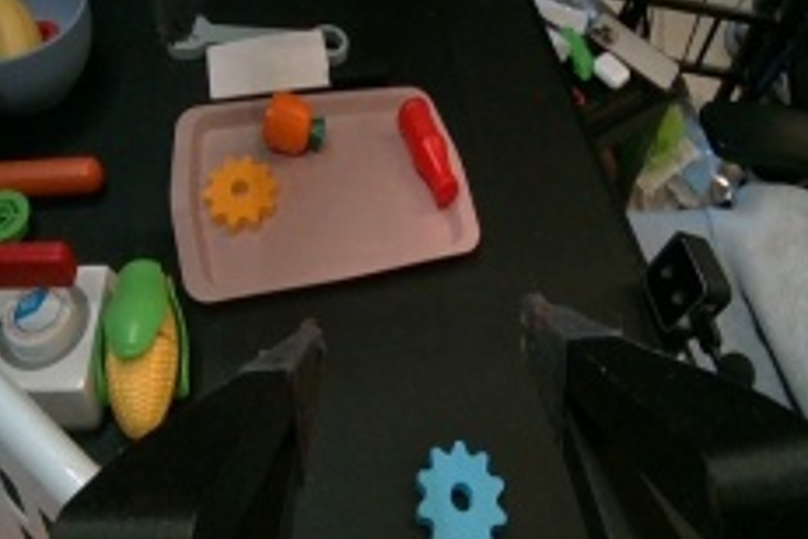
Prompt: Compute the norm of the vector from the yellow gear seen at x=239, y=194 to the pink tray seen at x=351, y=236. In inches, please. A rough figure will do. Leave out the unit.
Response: 4

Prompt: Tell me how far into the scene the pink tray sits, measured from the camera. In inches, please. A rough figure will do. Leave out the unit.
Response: 17

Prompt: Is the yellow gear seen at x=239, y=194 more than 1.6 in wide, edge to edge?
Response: yep

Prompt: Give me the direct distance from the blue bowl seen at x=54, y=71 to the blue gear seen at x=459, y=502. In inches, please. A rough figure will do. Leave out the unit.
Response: 15

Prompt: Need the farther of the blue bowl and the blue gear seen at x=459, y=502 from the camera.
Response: blue bowl

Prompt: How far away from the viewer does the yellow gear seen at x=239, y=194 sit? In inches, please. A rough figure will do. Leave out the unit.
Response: 17

